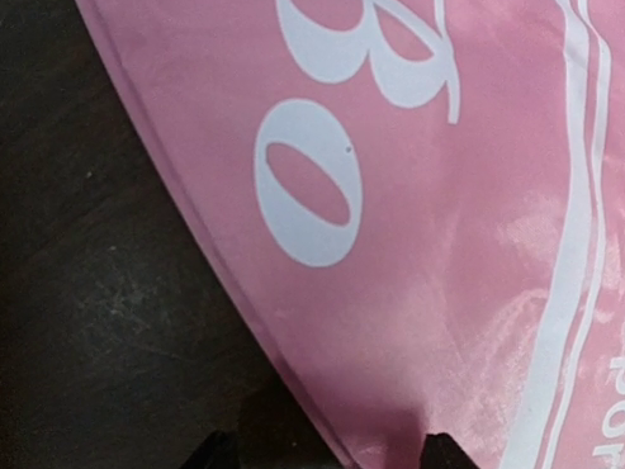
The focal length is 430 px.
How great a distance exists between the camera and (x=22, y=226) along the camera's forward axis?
0.099m

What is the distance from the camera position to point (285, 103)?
0.098 metres

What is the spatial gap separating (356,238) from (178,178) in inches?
1.78

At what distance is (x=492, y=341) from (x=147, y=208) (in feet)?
0.301

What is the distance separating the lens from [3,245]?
9.9 cm

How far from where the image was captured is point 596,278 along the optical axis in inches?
3.80

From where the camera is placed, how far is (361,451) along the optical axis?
10.2 centimetres

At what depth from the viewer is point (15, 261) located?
99 mm

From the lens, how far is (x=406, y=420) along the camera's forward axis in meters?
0.102

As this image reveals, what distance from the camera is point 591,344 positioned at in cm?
9.9

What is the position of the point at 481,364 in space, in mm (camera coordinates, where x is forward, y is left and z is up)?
(99, -43, -33)

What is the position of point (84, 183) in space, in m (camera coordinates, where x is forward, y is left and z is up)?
(0.099, 0.059, 0.013)

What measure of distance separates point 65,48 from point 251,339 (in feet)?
0.307

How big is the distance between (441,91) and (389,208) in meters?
0.031

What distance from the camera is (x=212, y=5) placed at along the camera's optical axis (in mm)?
97

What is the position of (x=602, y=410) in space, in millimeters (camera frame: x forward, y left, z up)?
(101, -87, -53)

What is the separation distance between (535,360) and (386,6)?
98 millimetres

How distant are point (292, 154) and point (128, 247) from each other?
0.047 metres
